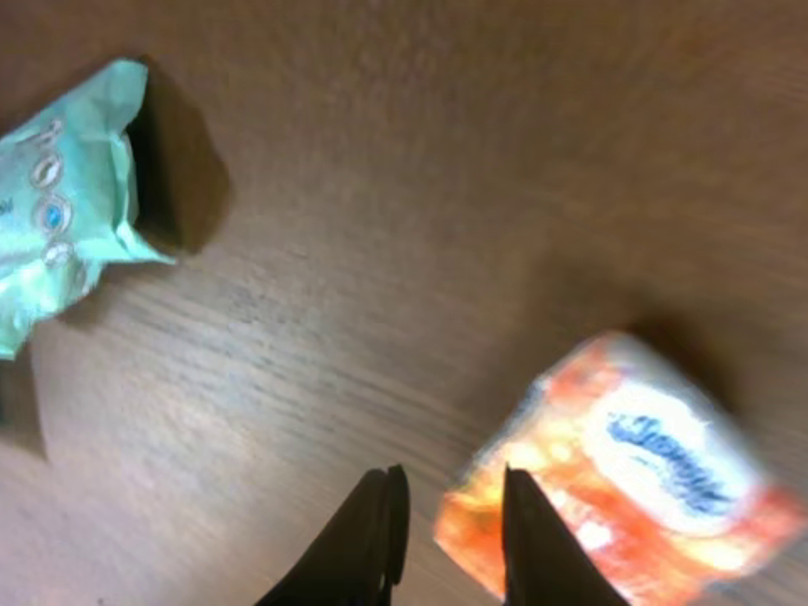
Projected onto the approach axis, the distance from the fingertips to the orange packet comes to 17 millimeters.
In image space, the end effector points at the orange packet after moving down.
The orange packet lies to the gripper's right.
